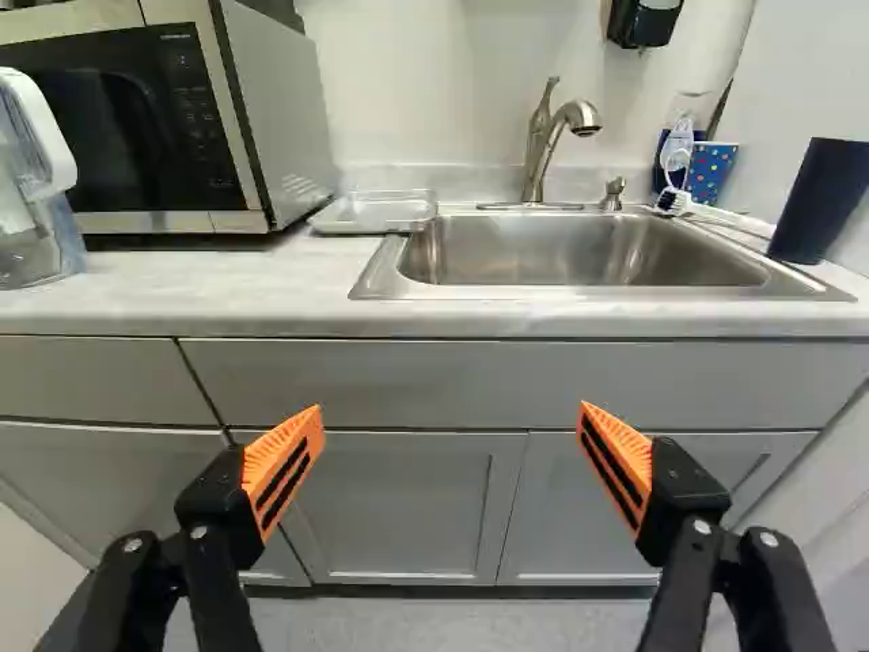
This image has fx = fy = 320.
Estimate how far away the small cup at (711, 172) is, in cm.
64.8
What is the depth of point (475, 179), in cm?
84.3
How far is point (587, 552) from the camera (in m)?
0.62
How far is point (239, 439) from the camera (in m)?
0.47
